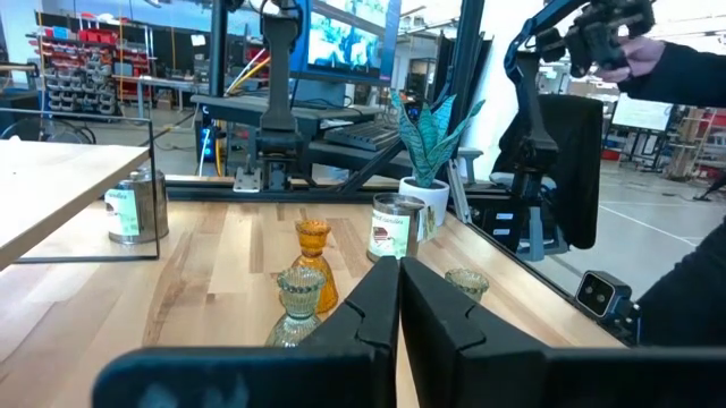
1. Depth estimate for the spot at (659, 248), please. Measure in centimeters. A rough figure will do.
248
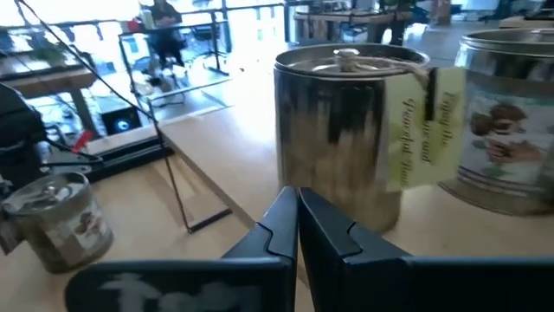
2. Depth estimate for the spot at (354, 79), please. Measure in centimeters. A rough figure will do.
12
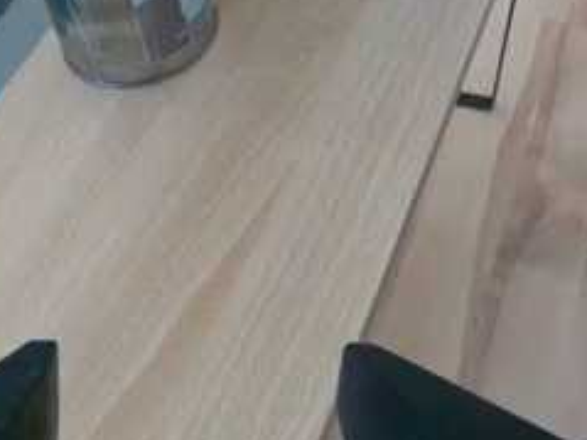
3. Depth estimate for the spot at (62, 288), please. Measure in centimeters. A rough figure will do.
29
